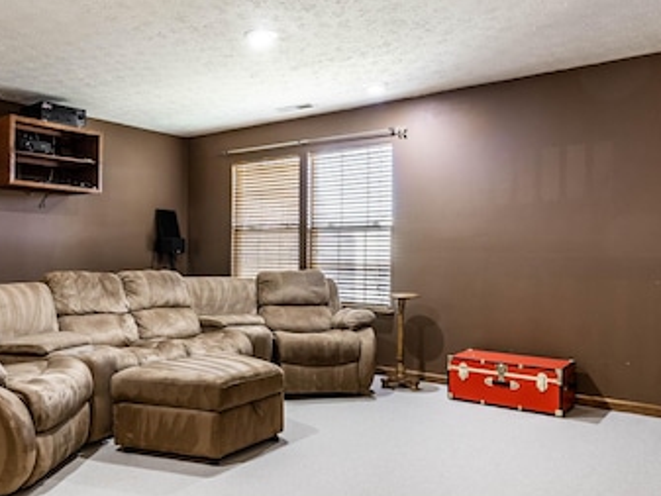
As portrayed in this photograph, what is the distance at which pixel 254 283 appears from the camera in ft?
19.5

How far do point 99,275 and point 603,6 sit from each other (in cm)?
379

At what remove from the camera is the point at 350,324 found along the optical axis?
521 cm

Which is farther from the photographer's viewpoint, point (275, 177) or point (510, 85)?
point (275, 177)

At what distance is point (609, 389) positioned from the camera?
490 centimetres

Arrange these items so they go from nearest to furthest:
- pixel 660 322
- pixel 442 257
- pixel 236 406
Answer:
pixel 236 406 < pixel 660 322 < pixel 442 257

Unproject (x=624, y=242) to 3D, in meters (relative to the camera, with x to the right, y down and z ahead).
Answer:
(2.01, -0.03, 4.85)

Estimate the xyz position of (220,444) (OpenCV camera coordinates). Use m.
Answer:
(-0.58, 1.02, 3.26)

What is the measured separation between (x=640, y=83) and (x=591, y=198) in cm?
82

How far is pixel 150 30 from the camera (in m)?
3.83

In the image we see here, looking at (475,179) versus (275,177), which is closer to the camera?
(475,179)

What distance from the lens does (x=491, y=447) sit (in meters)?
3.79

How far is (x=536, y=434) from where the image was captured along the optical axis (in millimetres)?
4147

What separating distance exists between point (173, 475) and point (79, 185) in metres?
3.34

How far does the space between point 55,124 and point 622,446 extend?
15.4 ft

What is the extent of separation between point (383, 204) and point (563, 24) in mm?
2259

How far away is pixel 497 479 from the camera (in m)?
3.24

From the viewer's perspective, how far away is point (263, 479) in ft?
10.1

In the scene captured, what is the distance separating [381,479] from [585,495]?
902mm

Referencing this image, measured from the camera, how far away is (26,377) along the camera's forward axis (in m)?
3.07

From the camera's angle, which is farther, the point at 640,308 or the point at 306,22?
the point at 640,308

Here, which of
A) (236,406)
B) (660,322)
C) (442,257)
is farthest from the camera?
(442,257)

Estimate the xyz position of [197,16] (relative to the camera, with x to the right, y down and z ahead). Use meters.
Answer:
(-0.77, -1.31, 3.65)
